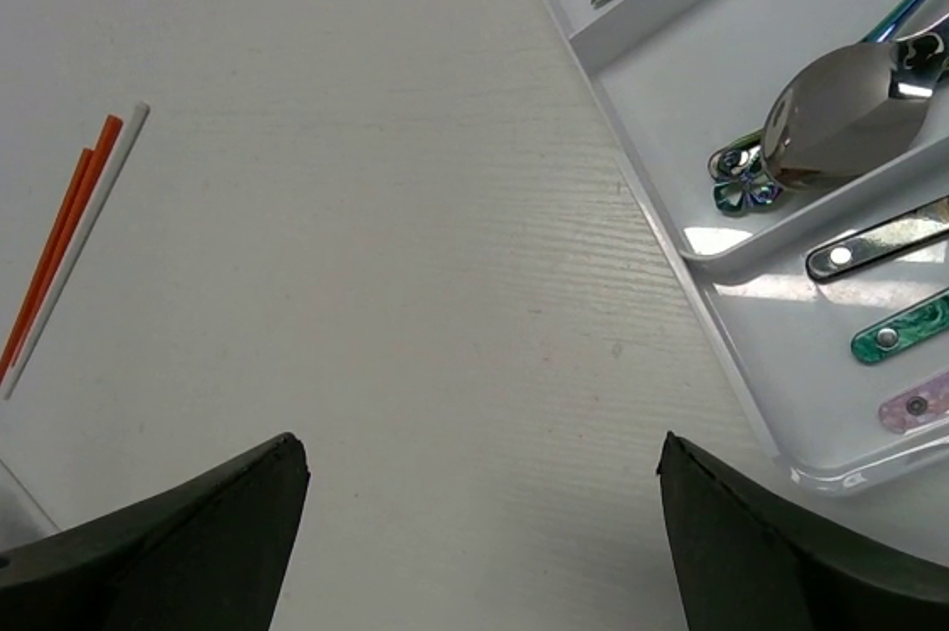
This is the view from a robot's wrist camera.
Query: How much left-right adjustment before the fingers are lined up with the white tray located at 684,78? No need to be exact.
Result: Right by 0.07 m.
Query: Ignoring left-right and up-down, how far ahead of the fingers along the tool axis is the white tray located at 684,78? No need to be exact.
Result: Approximately 0.17 m.
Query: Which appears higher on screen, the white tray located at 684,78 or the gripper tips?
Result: The white tray located at 684,78.
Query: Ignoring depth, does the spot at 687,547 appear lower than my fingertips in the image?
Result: Yes.
